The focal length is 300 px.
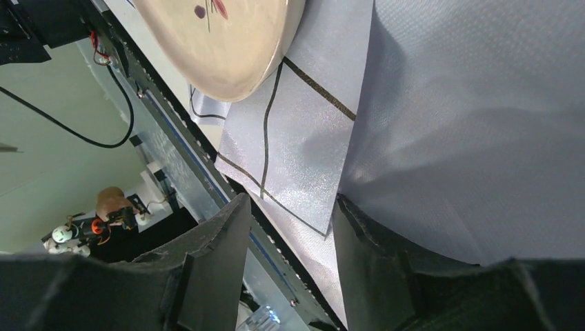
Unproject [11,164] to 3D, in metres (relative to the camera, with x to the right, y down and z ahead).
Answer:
(-1.192, -0.005, 1.237)

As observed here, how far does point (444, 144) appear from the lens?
9.1cm

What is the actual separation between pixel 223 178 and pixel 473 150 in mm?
283

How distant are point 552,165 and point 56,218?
2087 mm

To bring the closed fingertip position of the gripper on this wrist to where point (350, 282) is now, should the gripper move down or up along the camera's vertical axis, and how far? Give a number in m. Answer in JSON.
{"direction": "down", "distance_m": 0.024}

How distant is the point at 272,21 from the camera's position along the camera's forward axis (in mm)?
108

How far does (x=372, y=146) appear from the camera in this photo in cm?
11.5

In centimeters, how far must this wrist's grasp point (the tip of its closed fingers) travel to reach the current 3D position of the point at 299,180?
1.1

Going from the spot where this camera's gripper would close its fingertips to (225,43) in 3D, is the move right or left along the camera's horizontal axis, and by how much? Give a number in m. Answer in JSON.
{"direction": "left", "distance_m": 0.033}

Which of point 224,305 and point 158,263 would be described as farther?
point 224,305

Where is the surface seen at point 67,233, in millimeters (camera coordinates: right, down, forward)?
(-583, 174, 755)

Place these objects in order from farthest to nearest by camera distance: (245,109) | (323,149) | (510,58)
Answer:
(245,109)
(323,149)
(510,58)

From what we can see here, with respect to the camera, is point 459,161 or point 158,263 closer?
point 158,263

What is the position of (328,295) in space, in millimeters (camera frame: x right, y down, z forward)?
(29, 111, 253)

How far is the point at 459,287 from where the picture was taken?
0.140 feet

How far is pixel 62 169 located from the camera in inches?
55.86

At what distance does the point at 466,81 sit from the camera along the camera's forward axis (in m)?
0.075

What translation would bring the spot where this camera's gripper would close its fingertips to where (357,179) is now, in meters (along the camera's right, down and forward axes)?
(0.030, -0.011, -0.015)

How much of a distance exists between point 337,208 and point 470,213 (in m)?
0.052

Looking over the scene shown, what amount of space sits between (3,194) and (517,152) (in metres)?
1.831

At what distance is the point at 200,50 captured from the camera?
174 mm

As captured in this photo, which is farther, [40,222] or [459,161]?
[40,222]

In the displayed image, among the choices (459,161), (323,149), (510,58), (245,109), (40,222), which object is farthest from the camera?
(40,222)

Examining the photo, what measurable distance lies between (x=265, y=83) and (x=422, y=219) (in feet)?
0.300

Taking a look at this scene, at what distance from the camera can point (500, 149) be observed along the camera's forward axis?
0.257 feet

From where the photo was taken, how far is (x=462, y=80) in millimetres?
76

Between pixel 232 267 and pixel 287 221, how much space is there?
0.085 metres
